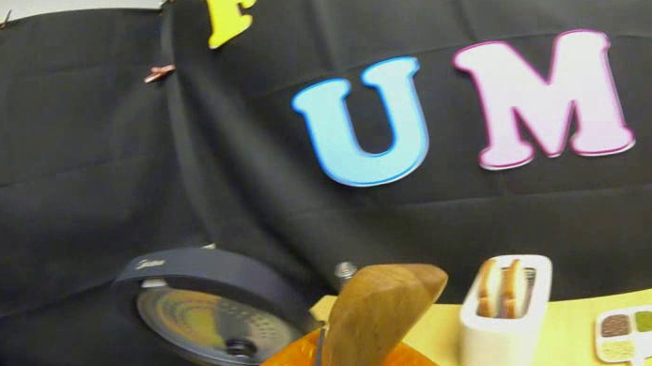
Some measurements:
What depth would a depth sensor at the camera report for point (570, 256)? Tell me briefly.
The depth is 0.527 metres.
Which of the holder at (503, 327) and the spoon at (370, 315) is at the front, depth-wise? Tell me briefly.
The spoon is the nearer one.
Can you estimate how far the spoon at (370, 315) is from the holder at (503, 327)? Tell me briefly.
roughly 0.397 metres
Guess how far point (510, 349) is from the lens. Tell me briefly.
That's 0.315 metres.
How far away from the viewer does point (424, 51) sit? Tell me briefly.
Roughly 0.622 metres from the viewpoint.
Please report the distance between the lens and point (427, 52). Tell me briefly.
Its depth is about 0.619 metres.
